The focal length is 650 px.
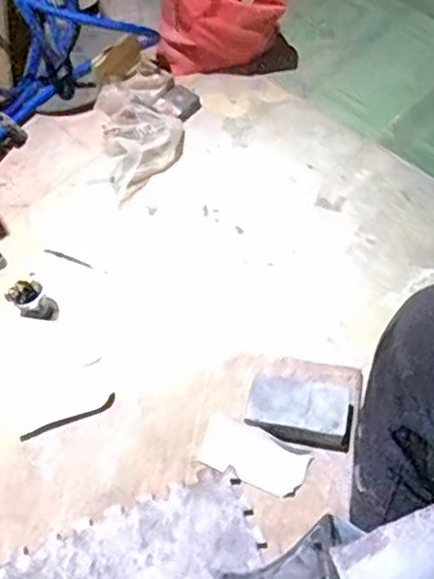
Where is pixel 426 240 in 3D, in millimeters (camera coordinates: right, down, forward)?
(386, -90, 1181)

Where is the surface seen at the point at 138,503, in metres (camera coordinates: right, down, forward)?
(-0.071, 0.193, 0.586)

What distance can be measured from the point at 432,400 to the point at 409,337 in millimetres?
47

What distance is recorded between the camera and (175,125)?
1.309 metres

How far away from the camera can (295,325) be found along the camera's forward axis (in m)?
1.123

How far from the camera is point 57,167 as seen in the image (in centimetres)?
130.6

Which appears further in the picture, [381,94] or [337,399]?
[381,94]

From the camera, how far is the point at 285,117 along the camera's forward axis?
1349 mm

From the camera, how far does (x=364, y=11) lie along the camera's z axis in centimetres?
146.0

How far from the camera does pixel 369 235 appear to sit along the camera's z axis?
3.904ft

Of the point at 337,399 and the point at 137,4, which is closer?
the point at 337,399

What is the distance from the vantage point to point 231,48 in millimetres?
1314

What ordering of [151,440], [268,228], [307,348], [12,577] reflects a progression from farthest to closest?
[268,228], [307,348], [151,440], [12,577]

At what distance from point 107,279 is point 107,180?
8.57 inches

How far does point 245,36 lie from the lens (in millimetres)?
1286

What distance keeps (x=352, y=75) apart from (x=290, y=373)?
0.943 metres

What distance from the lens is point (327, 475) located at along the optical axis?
594mm

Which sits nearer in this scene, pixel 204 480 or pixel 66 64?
pixel 204 480

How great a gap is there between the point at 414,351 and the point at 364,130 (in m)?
0.970

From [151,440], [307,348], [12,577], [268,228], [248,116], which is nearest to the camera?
[12,577]

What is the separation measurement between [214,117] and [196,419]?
0.862 metres

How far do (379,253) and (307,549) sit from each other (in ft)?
2.620

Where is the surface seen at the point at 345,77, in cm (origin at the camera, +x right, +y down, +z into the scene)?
(27.6, -45.7, 138.4)
